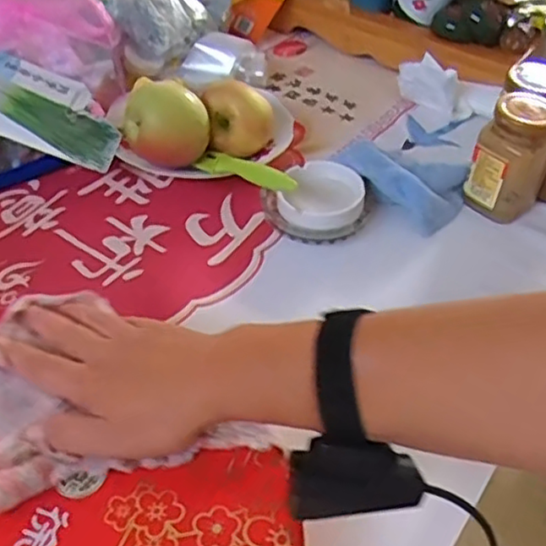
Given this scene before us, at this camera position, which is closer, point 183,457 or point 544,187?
point 183,457

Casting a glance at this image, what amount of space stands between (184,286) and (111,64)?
0.924 feet

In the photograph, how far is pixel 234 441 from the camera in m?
0.373

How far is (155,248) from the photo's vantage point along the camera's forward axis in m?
0.600

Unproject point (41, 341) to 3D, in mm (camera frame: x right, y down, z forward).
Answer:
(-147, 44, 419)

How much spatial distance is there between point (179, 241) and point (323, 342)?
314 millimetres

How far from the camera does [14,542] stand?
1.113 ft

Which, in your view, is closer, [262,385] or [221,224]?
[262,385]

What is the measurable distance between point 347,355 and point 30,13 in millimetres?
576

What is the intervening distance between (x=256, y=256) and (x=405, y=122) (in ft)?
0.921

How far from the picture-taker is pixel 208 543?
0.341m

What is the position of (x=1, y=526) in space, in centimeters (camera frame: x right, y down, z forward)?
(-14.2, 13.2, 34.5)

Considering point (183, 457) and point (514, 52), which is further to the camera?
point (514, 52)

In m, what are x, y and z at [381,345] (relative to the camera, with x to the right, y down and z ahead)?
(0.052, 0.034, 0.307)

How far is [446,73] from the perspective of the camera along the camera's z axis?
743mm

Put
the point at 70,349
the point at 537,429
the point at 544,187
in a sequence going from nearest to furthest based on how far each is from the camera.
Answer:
1. the point at 537,429
2. the point at 70,349
3. the point at 544,187

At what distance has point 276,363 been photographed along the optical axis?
326 millimetres

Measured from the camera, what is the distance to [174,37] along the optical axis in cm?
72.9

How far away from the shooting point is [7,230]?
612 mm

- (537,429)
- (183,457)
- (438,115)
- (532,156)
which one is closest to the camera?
(537,429)

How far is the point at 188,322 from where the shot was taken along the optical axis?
1.776ft

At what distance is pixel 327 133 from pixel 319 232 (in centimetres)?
21.7

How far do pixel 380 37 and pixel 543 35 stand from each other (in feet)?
0.669
